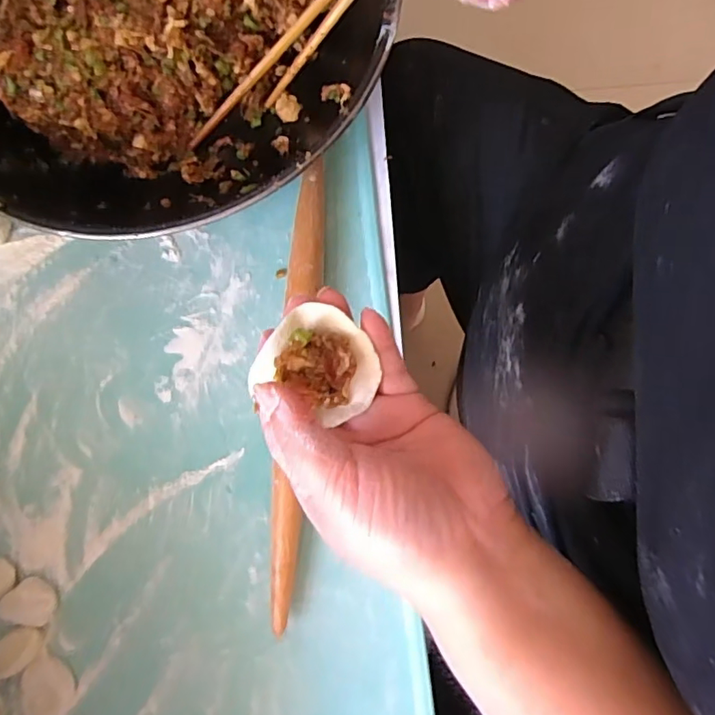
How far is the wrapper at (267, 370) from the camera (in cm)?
24.1
